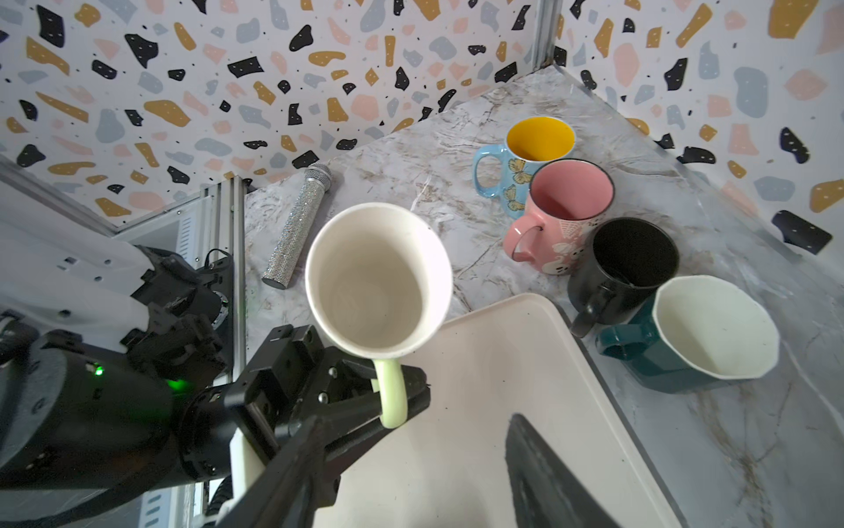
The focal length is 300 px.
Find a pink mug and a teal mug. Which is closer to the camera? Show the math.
Pink mug: pixel (572, 189), depth ~ 36.7 cm
Teal mug: pixel (701, 336), depth ~ 27.9 cm
Depths: 27.9 < 36.7
Closer: teal mug
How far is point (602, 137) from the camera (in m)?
0.51
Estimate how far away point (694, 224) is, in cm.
40.6
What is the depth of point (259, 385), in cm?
17.2
